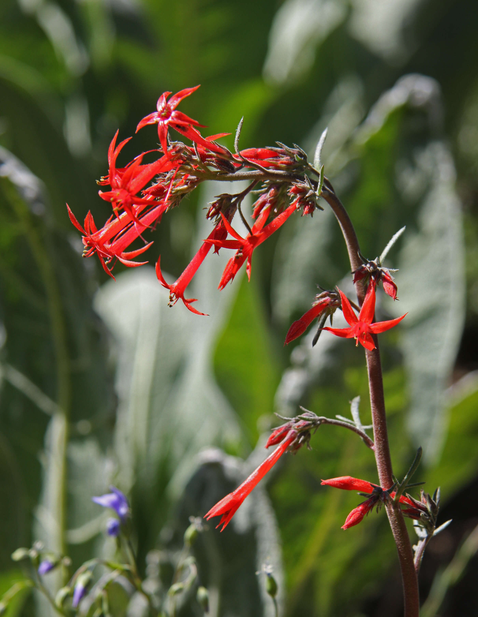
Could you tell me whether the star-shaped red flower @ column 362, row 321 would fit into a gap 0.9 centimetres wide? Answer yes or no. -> No
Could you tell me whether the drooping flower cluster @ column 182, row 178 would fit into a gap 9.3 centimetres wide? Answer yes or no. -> Yes
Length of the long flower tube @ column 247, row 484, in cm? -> 3.4
